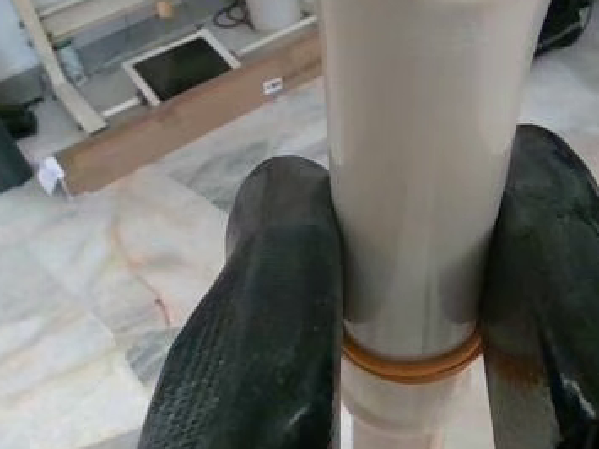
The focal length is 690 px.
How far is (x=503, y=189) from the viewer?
8.0 centimetres

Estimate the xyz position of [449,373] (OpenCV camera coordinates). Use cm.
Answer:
(2.2, 2.1, 10.1)

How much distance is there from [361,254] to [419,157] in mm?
19

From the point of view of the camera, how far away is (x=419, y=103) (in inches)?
2.58

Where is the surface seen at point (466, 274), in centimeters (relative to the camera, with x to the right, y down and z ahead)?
(2.1, 0.6, 8.5)

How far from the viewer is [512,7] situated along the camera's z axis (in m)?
0.059

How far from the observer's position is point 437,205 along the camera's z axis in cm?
7.5

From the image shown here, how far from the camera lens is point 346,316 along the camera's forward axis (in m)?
0.098

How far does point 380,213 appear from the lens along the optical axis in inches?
3.10

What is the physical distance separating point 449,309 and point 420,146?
28mm

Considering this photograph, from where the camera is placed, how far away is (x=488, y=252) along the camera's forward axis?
0.279ft

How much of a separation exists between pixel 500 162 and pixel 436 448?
0.242ft

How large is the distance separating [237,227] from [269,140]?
144.2 centimetres

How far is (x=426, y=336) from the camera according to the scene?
0.304 ft

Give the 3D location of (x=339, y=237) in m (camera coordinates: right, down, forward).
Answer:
(0.005, 0.001, 0.086)

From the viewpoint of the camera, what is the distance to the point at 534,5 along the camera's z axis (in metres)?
0.061

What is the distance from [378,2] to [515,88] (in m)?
0.018

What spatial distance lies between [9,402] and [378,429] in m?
1.129
